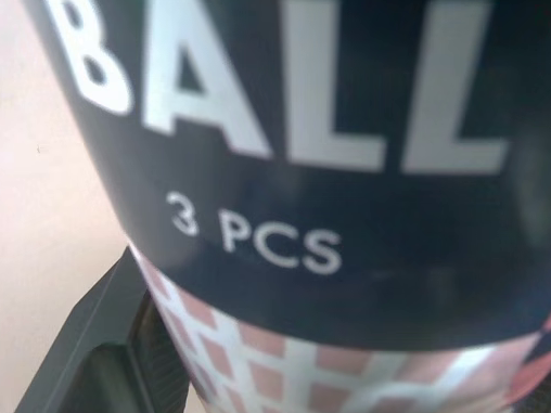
Question: Verify: the point at x=55, y=245 has smaller depth from the camera than the point at x=212, y=377.
Answer: No.

Question: Who's farther from the camera here, the point at x=409, y=345 or the point at x=59, y=253?
Answer: The point at x=59, y=253.

Question: What is the distance between the camera and the point at x=271, y=86 in m? A rough figure will do.
Answer: 0.05 m.

Question: is the camera less than 0.1 m away from the point at x=216, y=15
Answer: Yes.

Question: Can you tell how far the point at x=127, y=397 is from the camera in m? A rough figure will do.
Answer: 0.07 m.

